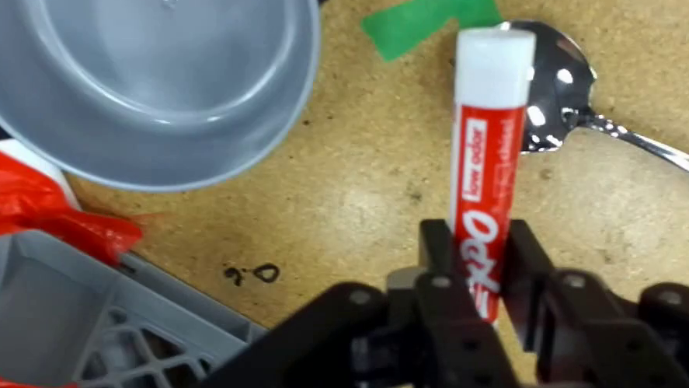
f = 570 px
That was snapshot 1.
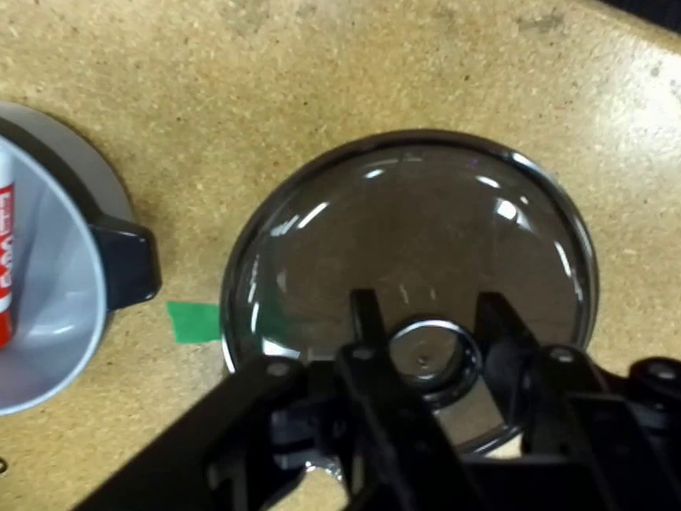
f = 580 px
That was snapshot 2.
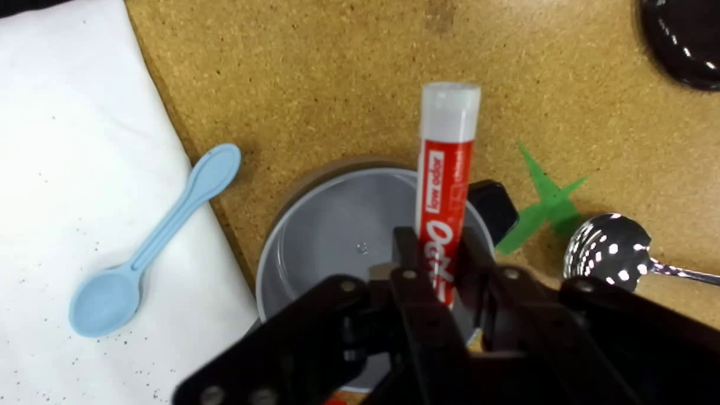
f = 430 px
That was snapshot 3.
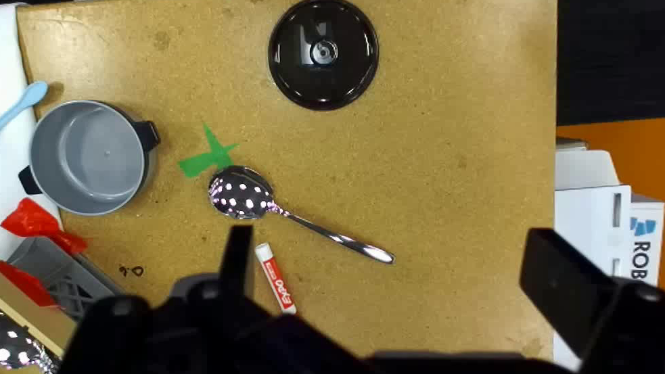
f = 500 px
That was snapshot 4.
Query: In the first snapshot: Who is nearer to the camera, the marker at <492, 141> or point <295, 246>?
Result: The marker at <492, 141>.
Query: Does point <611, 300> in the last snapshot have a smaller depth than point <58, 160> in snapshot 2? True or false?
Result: True.
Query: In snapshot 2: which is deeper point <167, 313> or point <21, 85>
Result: Point <167, 313>.
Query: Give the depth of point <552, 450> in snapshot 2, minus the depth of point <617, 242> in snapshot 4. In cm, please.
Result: -77.5cm.
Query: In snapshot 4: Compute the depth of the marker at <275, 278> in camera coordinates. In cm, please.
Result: Approx. 58.8cm.
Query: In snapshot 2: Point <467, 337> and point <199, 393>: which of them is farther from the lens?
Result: Point <199, 393>.
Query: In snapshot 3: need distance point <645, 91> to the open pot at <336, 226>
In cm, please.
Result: Approx. 21.6cm.
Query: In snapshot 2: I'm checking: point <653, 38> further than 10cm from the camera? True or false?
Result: True.
